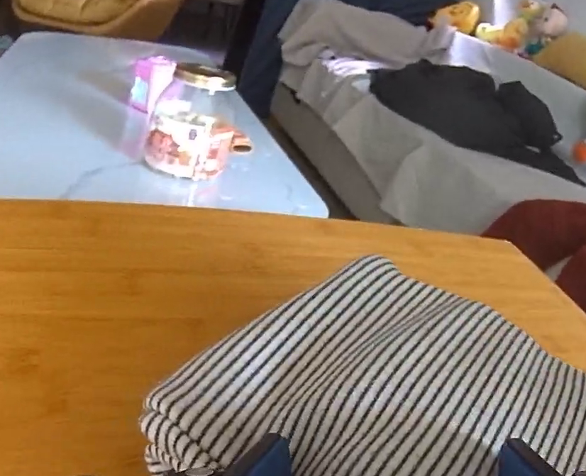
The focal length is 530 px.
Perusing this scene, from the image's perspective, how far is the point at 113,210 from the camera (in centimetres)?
35.1

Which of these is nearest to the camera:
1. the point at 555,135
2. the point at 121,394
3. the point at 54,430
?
the point at 54,430

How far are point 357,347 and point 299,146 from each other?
6.587 ft

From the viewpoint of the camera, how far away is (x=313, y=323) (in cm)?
17.5

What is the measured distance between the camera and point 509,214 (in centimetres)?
98.8

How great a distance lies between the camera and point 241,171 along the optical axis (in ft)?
2.606

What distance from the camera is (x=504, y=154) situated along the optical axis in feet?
4.382

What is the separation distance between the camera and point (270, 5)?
225.8cm

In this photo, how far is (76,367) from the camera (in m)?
0.221

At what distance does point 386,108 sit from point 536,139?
0.441 meters

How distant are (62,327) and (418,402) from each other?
0.583 ft

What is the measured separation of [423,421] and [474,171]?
3.578 ft

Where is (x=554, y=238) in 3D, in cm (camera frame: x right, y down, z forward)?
(47.4, -1.1, 89.2)

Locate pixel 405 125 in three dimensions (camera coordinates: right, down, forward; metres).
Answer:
(0.298, -0.313, 1.419)

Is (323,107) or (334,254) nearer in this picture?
(334,254)

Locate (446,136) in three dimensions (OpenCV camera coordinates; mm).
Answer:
(397, -278, 1360)

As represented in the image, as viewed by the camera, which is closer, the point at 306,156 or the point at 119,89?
the point at 119,89

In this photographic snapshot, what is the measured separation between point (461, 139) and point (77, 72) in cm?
96.4

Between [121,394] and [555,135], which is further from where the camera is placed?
[555,135]

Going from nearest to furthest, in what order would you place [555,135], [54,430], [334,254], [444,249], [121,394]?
[54,430], [121,394], [334,254], [444,249], [555,135]

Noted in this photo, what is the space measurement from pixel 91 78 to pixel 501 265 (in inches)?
37.08

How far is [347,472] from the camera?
13.2cm

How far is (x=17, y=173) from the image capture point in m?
0.617
